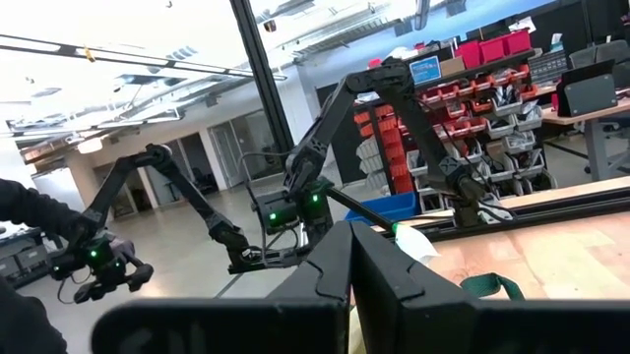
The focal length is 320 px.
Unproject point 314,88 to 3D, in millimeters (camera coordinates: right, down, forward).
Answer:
(-44, -1574, 5441)

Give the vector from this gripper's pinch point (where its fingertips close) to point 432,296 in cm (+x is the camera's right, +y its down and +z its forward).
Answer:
(1.0, 0.3, -5.3)

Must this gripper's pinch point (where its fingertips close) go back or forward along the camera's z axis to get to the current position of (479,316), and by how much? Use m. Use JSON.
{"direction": "back", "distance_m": 0.076}

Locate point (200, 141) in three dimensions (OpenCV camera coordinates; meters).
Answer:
(-2.104, -0.688, 5.676)

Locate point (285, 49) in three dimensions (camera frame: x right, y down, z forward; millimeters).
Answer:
(-518, -2159, 5239)

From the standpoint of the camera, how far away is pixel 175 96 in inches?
214.80

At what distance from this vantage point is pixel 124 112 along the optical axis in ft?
17.52

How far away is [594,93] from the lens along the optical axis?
1.96 m

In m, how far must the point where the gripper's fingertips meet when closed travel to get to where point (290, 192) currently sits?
0.48

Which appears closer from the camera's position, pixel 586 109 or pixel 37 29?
pixel 586 109

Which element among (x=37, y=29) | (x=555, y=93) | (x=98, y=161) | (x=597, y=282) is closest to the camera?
(x=597, y=282)

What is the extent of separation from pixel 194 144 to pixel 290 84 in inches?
80.38

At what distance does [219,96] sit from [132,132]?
1621mm

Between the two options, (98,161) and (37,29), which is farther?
(98,161)

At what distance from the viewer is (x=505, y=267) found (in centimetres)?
55.3

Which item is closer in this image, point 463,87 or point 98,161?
point 463,87

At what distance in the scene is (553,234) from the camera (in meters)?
0.61

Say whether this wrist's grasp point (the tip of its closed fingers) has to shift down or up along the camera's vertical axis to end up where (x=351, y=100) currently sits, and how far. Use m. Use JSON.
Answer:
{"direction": "up", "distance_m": 0.173}

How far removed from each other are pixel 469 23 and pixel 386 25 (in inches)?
47.10

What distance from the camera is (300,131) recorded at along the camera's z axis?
560.7cm

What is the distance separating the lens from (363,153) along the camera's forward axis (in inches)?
129.00

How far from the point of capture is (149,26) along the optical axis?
410.1 cm

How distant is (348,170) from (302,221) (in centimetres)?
405.7

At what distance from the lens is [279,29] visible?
16.131 ft

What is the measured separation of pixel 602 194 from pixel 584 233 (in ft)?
0.52

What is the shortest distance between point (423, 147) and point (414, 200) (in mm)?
1963

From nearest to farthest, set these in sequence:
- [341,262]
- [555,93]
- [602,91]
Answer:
[341,262]
[602,91]
[555,93]
